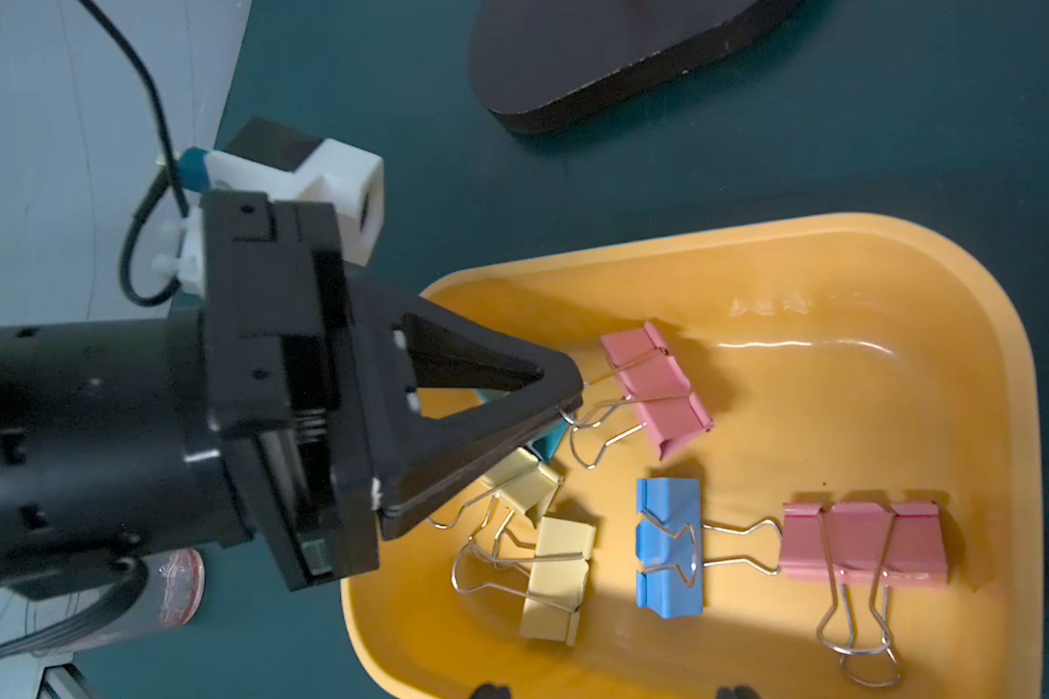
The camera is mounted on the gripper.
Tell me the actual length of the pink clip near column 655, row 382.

0.054 meters.

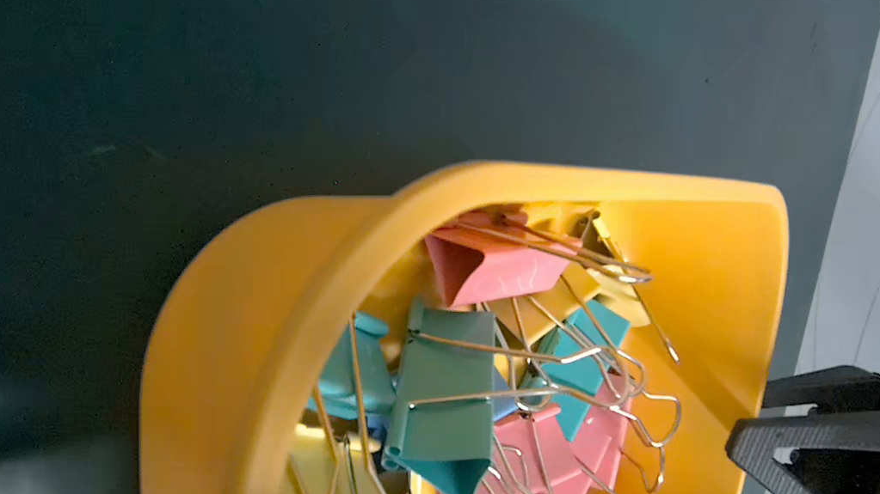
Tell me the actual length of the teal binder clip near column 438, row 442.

0.048 meters.

